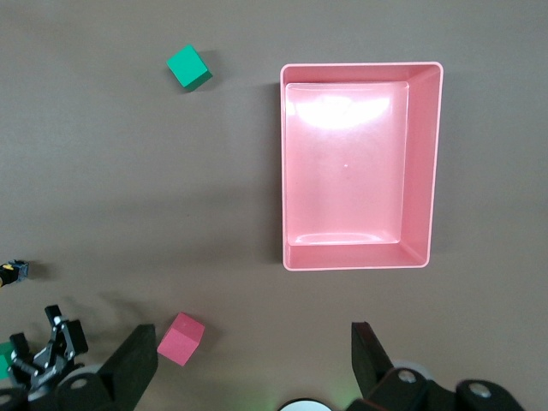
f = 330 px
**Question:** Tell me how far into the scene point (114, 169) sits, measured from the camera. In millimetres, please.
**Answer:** 608 mm.

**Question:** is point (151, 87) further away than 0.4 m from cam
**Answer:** Yes.

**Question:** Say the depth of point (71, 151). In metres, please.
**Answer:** 0.601 m.

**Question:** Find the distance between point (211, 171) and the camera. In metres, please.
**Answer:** 0.610 m.

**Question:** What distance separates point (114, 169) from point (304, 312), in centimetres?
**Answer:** 45.9 cm.

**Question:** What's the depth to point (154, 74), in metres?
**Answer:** 0.574 m.

